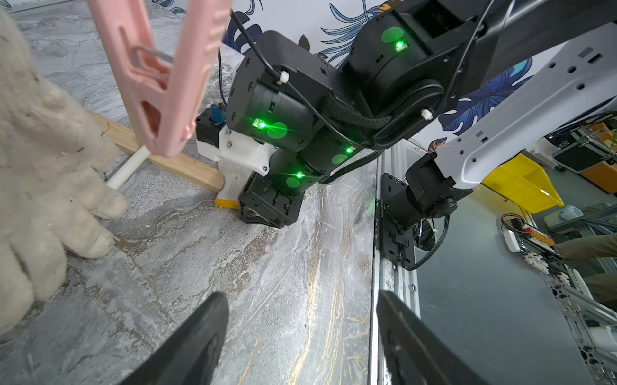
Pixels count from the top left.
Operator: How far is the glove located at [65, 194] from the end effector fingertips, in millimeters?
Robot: approximately 223 millimeters
